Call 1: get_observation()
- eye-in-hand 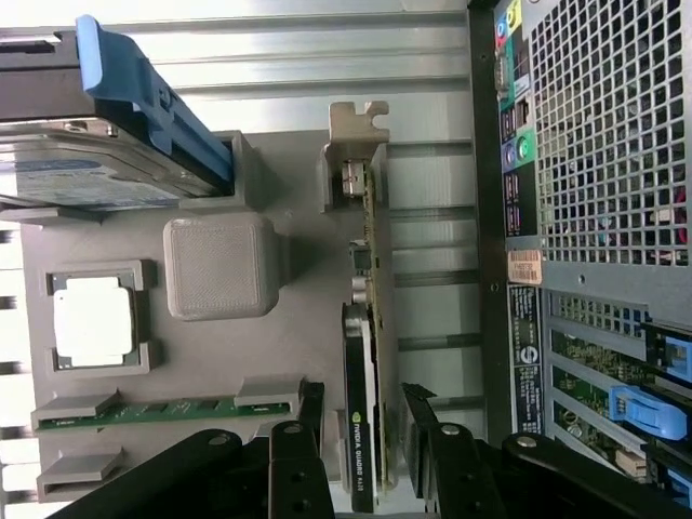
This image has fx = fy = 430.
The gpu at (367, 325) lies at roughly 0.182 meters from the camera.
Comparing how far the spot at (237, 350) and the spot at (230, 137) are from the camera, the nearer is the spot at (230, 137).
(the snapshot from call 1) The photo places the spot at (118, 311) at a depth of 0.235 meters.
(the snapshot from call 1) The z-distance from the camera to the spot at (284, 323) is 0.257 meters.
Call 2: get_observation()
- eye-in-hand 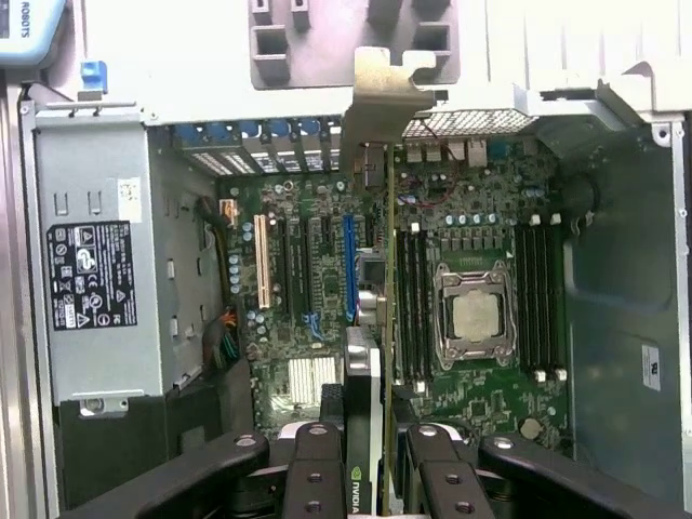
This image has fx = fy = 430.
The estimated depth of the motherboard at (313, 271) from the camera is 0.404 meters.
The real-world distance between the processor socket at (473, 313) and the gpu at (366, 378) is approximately 0.297 meters.
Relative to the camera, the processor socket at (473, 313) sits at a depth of 0.403 meters.
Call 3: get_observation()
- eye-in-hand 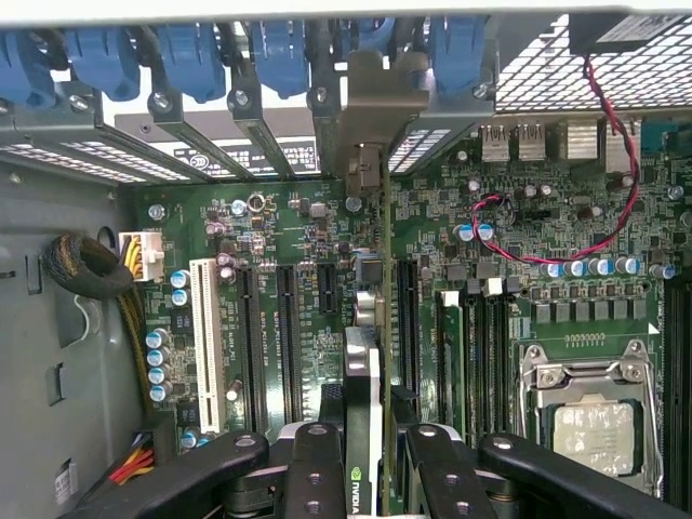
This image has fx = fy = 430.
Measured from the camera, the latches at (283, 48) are 0.095 meters away.
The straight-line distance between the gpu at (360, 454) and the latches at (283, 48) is 0.114 meters.
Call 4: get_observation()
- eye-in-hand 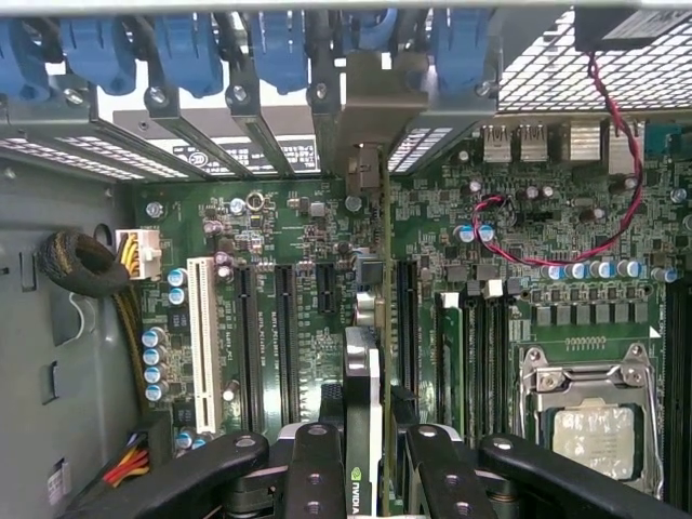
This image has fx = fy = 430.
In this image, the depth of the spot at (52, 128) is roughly 0.109 meters.
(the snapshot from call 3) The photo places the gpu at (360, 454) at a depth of 0.129 meters.
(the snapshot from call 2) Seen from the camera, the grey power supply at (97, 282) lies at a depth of 0.254 meters.
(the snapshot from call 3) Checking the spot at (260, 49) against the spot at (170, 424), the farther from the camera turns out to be the spot at (170, 424).
